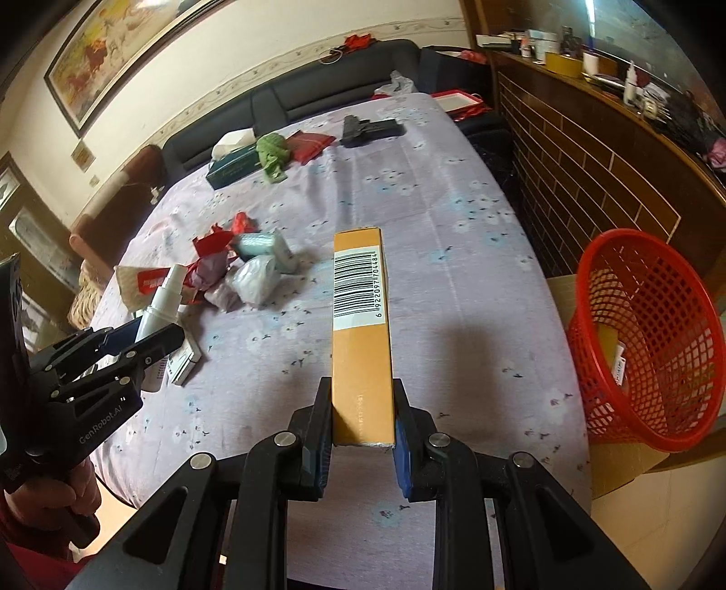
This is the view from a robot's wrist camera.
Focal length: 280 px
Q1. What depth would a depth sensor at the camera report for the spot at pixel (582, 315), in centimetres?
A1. 15.0 centimetres.

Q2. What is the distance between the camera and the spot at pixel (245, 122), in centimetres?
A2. 126.6 centimetres.

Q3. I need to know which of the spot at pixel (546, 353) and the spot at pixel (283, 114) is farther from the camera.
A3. The spot at pixel (283, 114).

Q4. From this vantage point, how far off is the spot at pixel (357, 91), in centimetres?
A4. 111.8 centimetres.

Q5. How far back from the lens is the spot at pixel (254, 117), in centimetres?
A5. 124.3 centimetres.

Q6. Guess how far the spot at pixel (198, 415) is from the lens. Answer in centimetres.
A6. 24.9 centimetres.

